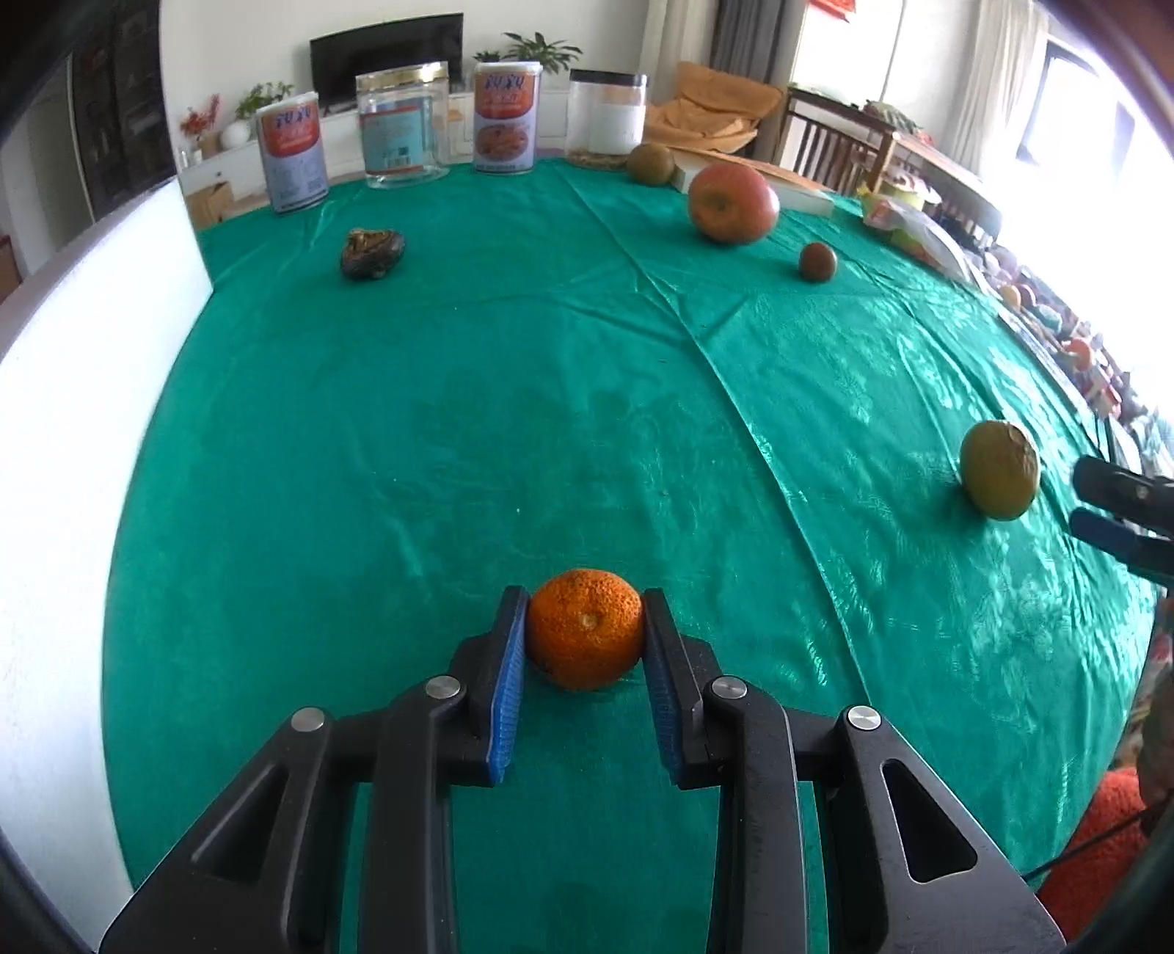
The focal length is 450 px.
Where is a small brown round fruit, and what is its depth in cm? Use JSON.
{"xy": [817, 260], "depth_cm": 26.3}
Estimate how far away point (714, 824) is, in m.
0.094
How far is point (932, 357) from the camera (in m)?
0.247
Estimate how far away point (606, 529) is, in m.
0.146
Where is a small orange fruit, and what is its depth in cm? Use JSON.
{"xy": [585, 634], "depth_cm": 10.1}
